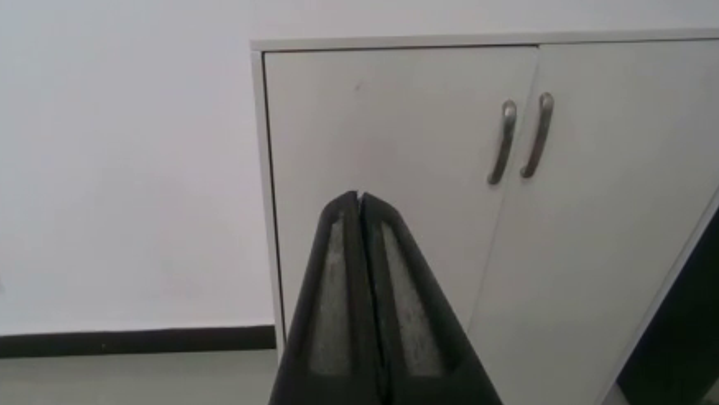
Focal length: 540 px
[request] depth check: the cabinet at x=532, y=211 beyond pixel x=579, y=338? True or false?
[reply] false
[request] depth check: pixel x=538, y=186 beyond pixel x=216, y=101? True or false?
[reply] false
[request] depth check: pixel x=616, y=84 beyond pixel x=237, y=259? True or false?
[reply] false
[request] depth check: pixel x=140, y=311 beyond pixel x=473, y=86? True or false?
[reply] true
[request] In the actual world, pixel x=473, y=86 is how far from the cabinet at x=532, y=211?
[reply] 7.0 inches
